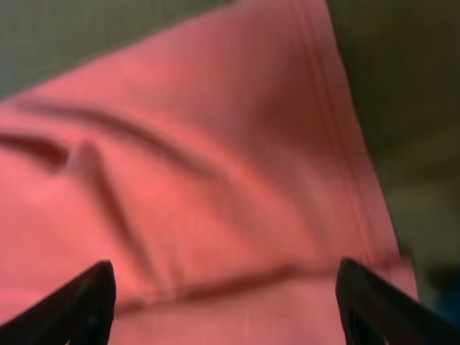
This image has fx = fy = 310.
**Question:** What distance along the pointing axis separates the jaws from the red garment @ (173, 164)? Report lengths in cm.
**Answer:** That'd be 11.7 cm.

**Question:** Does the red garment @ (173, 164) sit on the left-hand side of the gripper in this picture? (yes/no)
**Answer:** yes

